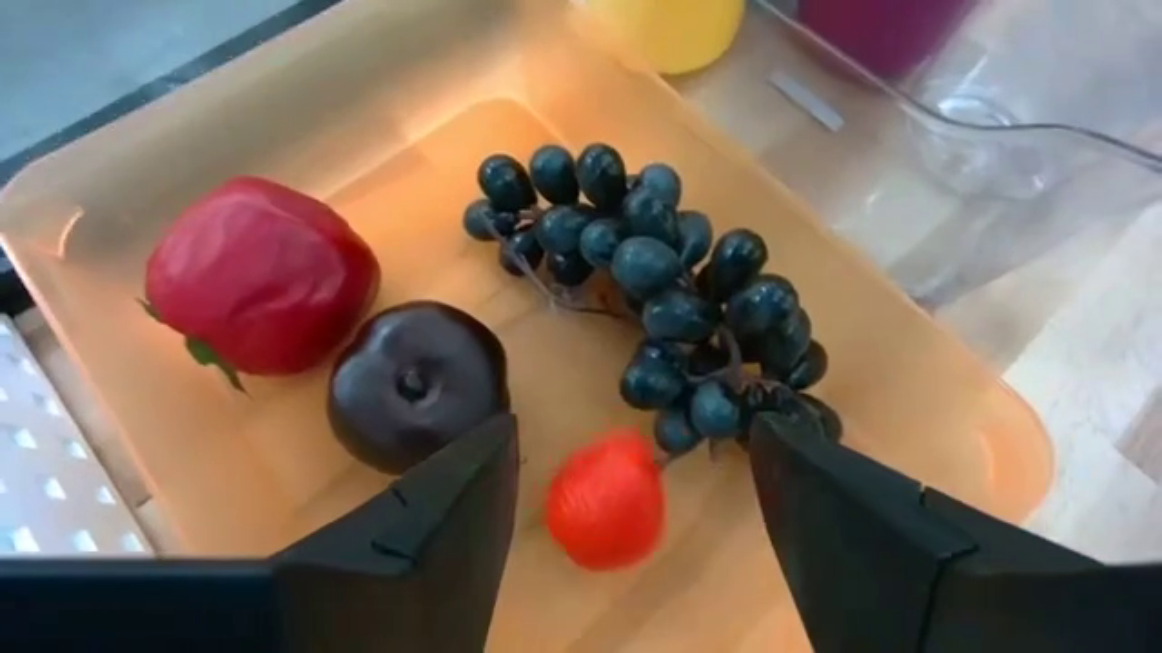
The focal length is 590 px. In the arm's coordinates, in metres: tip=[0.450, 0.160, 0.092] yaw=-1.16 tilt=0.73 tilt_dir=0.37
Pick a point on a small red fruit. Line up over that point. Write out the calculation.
Small red fruit: pixel (605, 501)
Spot straight below the gripper: (614, 482)
Offset right in the picture ~ -0.003 m
Offset up in the picture ~ -0.005 m
Picture right, in the arm's axes = (cos(yaw), sin(yaw)) = (cos(-1.16), sin(-1.16)) = (0.399, -0.917)
Picture up, in the arm's axes = (-sin(yaw), cos(yaw)) = (0.917, 0.399)
Move = offset right * picture right + offset up * picture up = -0.003 * (0.399, -0.917) + (-0.005) * (0.917, 0.399) = (-0.006, 0.001) m
Goal = tip + move = (0.450, 0.160) + (-0.006, 0.001) = (0.444, 0.161) m
Distance to move = sqrt((-0.006)**2 + 0.001**2) = 0.006 m
Lined up already (within 0.02 m)? 0.006 < 0.02, so yes
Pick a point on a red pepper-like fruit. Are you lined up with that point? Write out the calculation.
Red pepper-like fruit: pixel (260, 272)
Spot straight below the gripper: (614, 482)
Offset right in the picture ~ -0.105 m
Offset up in the picture ~ 0.057 m
Picture right, in the arm's axes = (cos(yaw), sin(yaw)) = (cos(-1.16), sin(-1.16)) = (0.399, -0.917)
Picture up, in the arm's axes = (-sin(yaw), cos(yaw)) = (0.917, 0.399)
Move = offset right * picture right + offset up * picture up = -0.105 * (0.399, -0.917) + 0.057 * (0.917, 0.399) = (0.010, 0.119) m
Goal = tip + move = (0.450, 0.160) + (0.010, 0.119) = (0.460, 0.279) m
Distance to move = sqrt(0.010**2 + 0.119**2) = 0.119 m
Lined up (within 0.02 m)? 0.119 >= 0.02, so no
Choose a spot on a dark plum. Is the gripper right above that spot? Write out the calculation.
Dark plum: pixel (416, 383)
Spot straight below the gripper: (614, 482)
Offset right in the picture ~ -0.057 m
Offset up in the picture ~ 0.026 m
Picture right, in the arm's axes = (cos(yaw), sin(yaw)) = (cos(-1.16), sin(-1.16)) = (0.399, -0.917)
Picture up, in the arm's axes = (-sin(yaw), cos(yaw)) = (0.917, 0.399)
Move = offset right * picture right + offset up * picture up = -0.057 * (0.399, -0.917) + 0.026 * (0.917, 0.399) = (0.001, 0.063) m
Goal = tip + move = (0.450, 0.160) + (0.001, 0.063) = (0.451, 0.223) m
Distance to move = sqrt(0.001**2 + 0.063**2) = 0.063 m
Lined up (within 0.02 m)? 0.063 >= 0.02, so no
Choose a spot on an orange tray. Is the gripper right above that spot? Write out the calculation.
Orange tray: pixel (908, 390)
Spot straight below the gripper: (614, 482)
Offset right in the picture ~ 0.090 m
Offset up in the picture ~ 0.027 m
Picture right, in the arm's axes = (cos(yaw), sin(yaw)) = (cos(-1.16), sin(-1.16)) = (0.399, -0.917)
Picture up, in the arm's axes = (-sin(yaw), cos(yaw)) = (0.917, 0.399)
Move = offset right * picture right + offset up * picture up = 0.090 * (0.399, -0.917) + 0.027 * (0.917, 0.399) = (0.061, -0.072) m
Goal = tip + move = (0.450, 0.160) + (0.061, -0.072) = (0.511, 0.088) m
Distance to move = sqrt(0.061**2 + (-0.072)**2) = 0.094 m
Lined up (within 0.02 m)? 0.094 >= 0.02, so no
